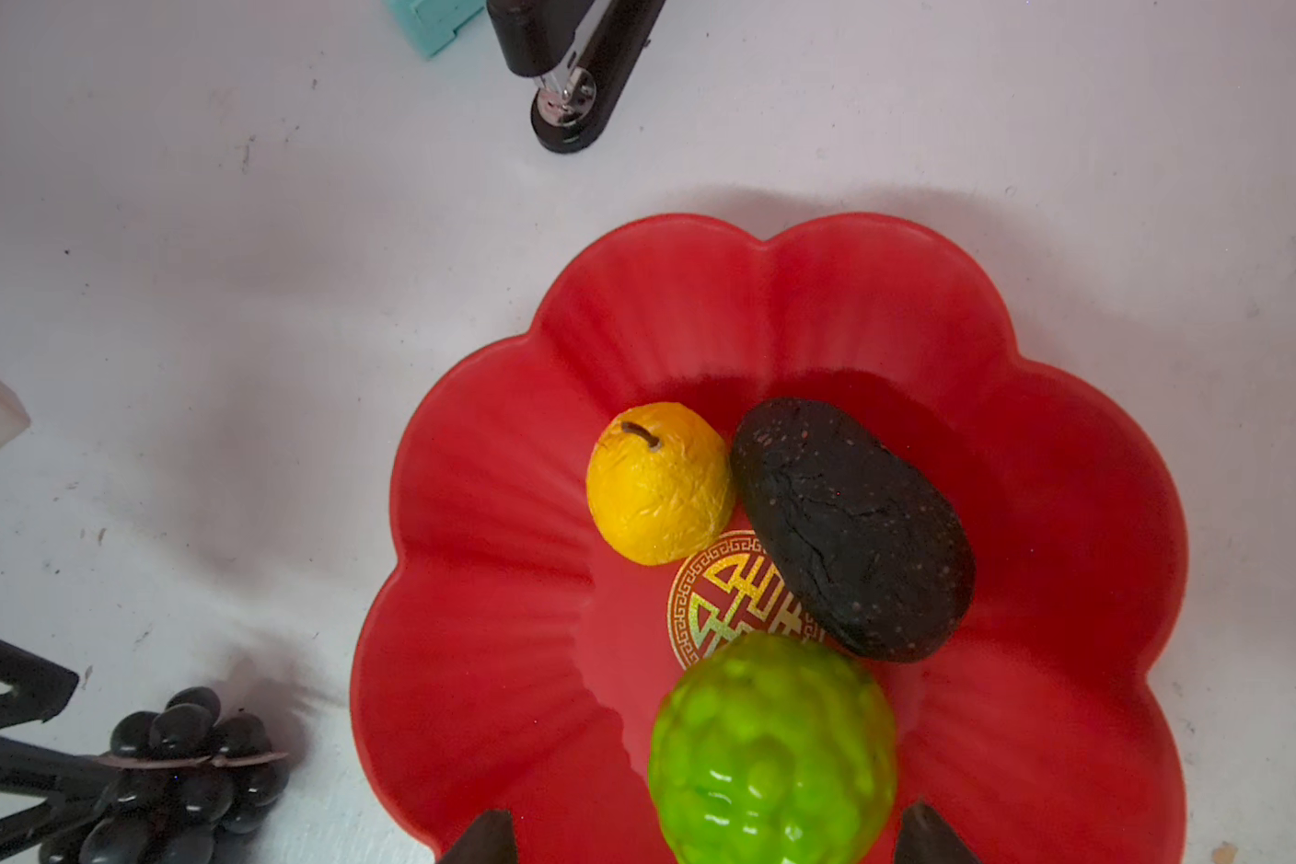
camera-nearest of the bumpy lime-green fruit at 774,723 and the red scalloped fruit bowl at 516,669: bumpy lime-green fruit
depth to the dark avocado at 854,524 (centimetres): 17.7
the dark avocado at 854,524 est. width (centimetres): 4.9
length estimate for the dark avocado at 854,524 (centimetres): 8.7
